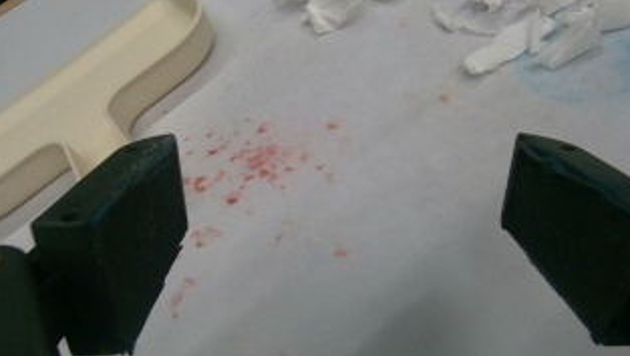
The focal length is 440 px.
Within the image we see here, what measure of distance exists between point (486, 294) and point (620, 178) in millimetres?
60

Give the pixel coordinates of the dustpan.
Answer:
(47,119)

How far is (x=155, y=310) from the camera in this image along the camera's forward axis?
0.157m

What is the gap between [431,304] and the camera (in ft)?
0.422

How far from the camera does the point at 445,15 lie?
0.199 m

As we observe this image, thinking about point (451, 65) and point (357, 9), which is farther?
point (357, 9)

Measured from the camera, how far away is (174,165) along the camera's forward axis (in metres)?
0.098

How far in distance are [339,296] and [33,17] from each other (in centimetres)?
35.3

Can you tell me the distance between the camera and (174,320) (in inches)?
5.99

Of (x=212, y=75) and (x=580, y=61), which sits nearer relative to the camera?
(x=580, y=61)

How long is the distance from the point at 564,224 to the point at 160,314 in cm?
13.3

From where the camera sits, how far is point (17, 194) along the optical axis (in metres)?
0.208

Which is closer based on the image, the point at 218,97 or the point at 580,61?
the point at 580,61

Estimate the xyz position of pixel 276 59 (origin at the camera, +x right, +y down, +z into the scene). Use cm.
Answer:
(-1.9, -5.9, 22.0)

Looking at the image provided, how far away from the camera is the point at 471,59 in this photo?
17.4 cm

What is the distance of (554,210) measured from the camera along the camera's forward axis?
0.084 metres

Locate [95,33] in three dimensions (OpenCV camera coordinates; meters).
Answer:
(-0.148, -0.098, 0.299)

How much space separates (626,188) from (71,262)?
0.303ft
